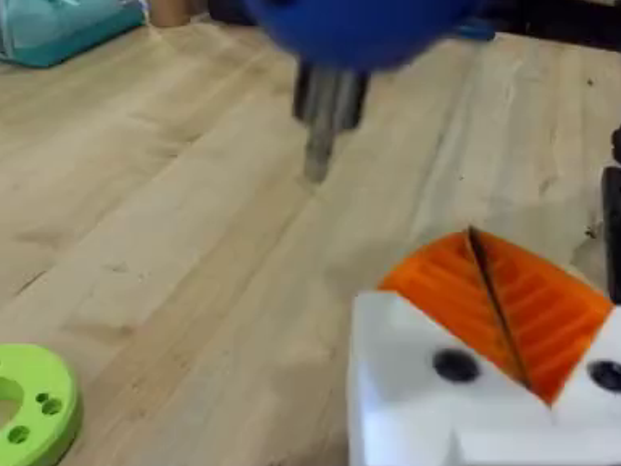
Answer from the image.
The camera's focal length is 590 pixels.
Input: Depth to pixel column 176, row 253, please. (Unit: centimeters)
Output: 44.0 cm
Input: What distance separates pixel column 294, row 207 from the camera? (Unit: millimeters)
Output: 495 mm
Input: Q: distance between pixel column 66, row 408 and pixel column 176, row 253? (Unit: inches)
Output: 6.1 in
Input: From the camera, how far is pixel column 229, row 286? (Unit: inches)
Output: 16.3 in
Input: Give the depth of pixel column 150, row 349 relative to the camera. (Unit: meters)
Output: 0.366 m
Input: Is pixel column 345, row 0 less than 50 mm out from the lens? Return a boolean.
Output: False
